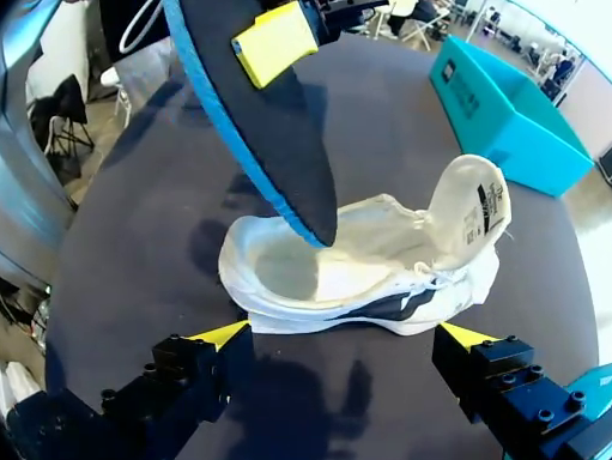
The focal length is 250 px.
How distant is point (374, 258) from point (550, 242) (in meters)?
0.396

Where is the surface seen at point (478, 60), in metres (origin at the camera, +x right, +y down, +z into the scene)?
(0.437, -0.467, 0.442)

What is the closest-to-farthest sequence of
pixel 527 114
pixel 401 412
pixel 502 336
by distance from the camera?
1. pixel 401 412
2. pixel 502 336
3. pixel 527 114

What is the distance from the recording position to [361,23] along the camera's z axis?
12.1cm

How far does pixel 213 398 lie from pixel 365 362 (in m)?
0.194

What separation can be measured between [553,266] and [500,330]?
0.671 feet

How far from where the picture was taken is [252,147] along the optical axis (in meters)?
0.068

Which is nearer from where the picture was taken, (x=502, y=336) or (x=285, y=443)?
(x=285, y=443)

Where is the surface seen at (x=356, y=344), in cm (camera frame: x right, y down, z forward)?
(4.7, 11.4, 23.0)

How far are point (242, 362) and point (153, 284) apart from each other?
0.212 meters

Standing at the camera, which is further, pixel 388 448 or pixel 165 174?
pixel 165 174

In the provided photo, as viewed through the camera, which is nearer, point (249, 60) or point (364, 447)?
point (249, 60)

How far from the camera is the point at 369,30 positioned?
95.24 inches

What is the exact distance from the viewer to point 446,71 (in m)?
0.433

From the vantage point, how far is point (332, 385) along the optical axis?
209 millimetres

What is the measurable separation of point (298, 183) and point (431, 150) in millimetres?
368

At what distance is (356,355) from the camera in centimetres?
22.4

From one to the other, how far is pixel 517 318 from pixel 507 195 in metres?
0.261

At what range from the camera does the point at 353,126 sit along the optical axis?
0.382 metres

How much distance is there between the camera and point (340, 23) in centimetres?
12.1

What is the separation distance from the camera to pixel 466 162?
0.434 ft

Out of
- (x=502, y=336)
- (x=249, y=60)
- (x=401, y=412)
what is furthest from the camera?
(x=502, y=336)

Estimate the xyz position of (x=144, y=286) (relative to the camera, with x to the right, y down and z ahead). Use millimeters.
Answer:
(-189, 63, 243)
